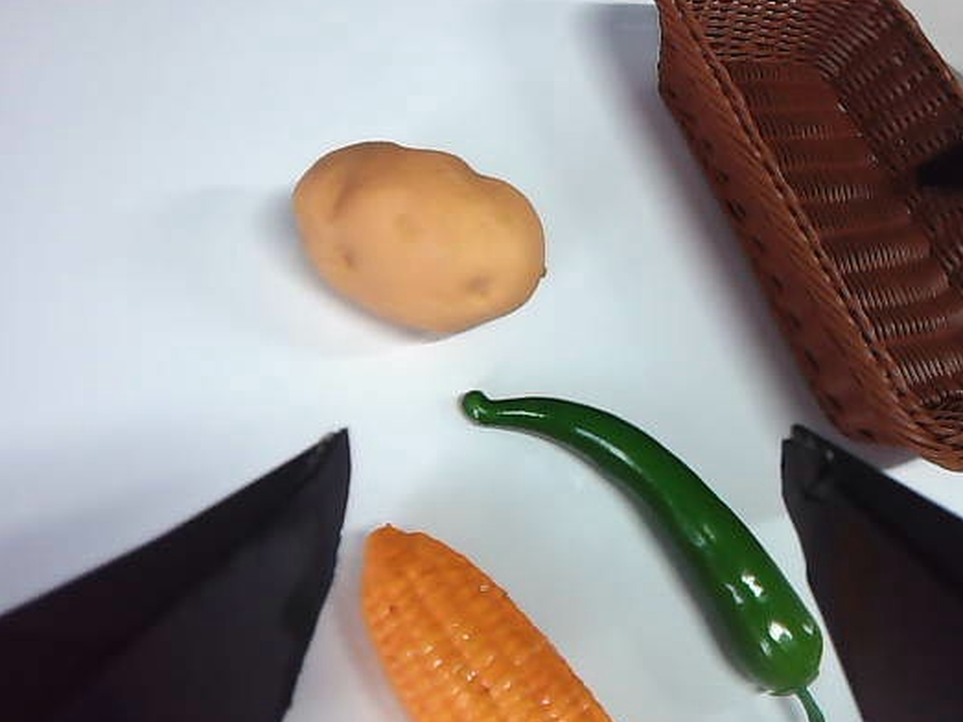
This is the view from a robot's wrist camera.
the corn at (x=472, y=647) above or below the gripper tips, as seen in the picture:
below
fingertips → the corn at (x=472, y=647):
12 centimeters
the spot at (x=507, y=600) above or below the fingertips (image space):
below
